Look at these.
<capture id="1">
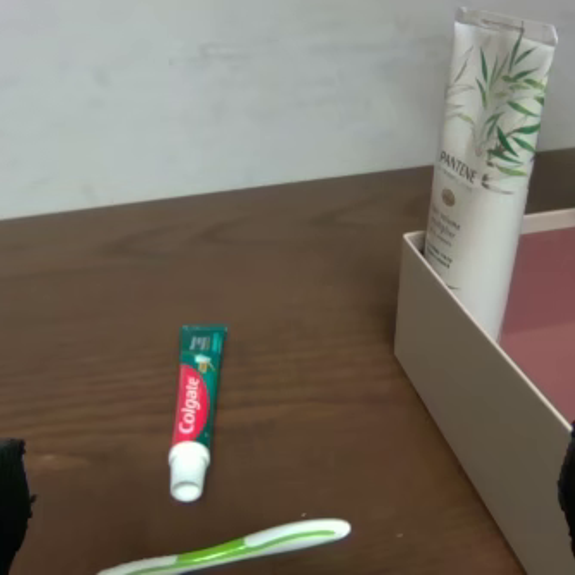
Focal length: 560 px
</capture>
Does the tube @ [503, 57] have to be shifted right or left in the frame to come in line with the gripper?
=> left
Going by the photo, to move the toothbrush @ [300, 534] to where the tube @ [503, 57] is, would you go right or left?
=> right
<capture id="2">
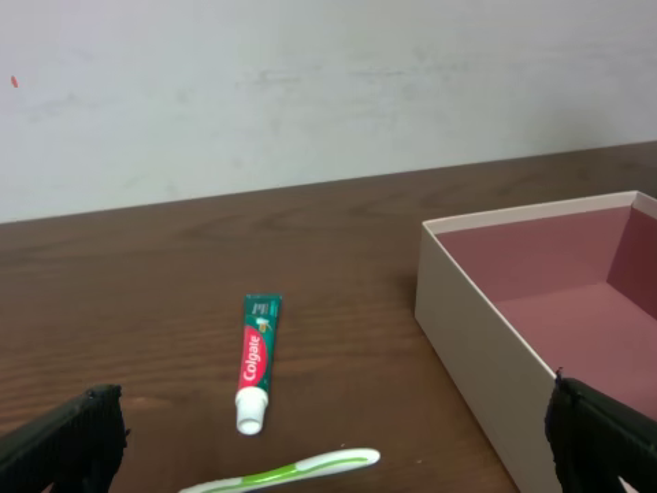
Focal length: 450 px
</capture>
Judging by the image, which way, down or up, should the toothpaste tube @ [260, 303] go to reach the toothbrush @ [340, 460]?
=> down
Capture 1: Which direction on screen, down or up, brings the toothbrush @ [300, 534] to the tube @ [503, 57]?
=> up
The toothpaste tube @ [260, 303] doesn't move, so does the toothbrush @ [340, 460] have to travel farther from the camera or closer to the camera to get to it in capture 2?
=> farther
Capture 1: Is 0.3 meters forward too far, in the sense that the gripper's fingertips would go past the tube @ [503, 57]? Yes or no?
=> yes
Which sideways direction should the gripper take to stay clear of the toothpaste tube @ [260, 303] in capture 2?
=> right
